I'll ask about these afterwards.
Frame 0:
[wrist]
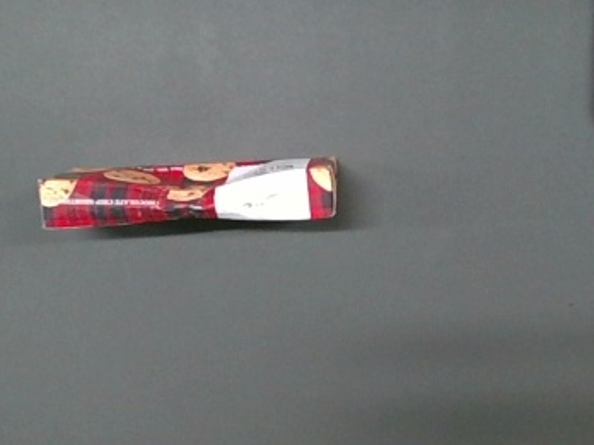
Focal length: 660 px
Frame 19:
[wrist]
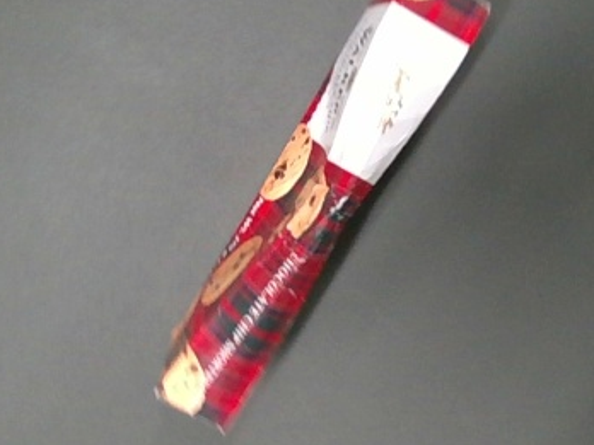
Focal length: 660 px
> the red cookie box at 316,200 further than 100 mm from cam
Yep.
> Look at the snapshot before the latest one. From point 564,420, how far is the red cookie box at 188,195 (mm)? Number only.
396
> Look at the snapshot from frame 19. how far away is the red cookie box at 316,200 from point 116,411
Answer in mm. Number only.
196
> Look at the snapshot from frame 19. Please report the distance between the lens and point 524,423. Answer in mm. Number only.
396
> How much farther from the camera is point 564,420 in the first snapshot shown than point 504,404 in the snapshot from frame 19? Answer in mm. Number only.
200
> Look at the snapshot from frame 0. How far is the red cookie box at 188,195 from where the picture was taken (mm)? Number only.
533
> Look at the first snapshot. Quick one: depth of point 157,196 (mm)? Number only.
531
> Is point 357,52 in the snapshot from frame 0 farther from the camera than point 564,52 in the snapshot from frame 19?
Yep.
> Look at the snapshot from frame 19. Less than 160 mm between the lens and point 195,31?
Nope.
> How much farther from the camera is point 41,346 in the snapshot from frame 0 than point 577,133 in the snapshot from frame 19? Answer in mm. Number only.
252
